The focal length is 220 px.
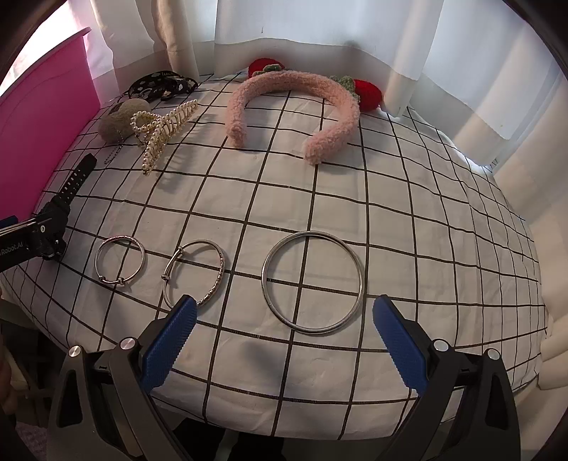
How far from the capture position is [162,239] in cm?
14.7

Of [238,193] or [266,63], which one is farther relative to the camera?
[266,63]

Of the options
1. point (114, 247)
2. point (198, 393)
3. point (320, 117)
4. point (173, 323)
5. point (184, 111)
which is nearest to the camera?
point (173, 323)

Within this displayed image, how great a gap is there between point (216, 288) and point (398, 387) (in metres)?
0.146

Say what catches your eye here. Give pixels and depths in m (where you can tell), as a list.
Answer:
- large plain ring (312,281)
- round table (408,220): 0.169 m
- pink fuzzy headband (292,81): 0.225 m

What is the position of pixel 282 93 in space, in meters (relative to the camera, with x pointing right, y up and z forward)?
(-0.004, 0.197, 0.241)

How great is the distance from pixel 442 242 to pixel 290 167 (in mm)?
156

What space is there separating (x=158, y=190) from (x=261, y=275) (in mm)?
119

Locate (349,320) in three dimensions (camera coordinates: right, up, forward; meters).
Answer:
(0.042, -0.053, 0.134)

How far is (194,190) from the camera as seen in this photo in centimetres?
16.7

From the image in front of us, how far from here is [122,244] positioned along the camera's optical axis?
14.3cm

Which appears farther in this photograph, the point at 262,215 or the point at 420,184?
the point at 420,184

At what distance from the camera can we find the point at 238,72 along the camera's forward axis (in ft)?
0.880

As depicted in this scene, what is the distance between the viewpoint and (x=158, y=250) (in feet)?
0.472

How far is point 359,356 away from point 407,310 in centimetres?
5.1

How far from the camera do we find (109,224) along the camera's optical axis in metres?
0.148

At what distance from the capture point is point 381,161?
19.6cm

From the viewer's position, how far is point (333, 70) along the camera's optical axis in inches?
9.68
